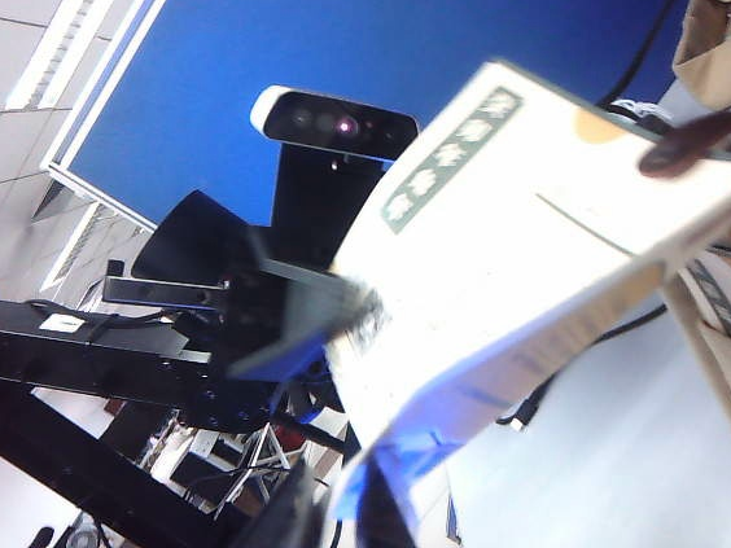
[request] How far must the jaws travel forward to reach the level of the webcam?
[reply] 18.5 centimetres
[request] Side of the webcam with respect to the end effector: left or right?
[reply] left
